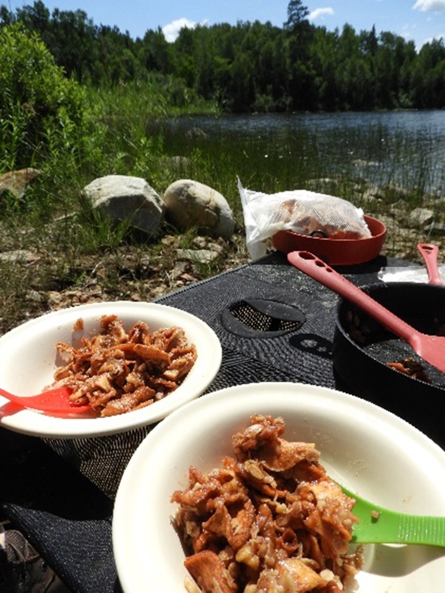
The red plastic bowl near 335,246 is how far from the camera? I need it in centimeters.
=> 101.2cm
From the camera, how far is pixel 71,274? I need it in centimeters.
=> 150.1cm
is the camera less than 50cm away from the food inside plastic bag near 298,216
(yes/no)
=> No
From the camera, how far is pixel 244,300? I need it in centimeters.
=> 91.5cm
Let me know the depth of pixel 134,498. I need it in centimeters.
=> 57.4cm
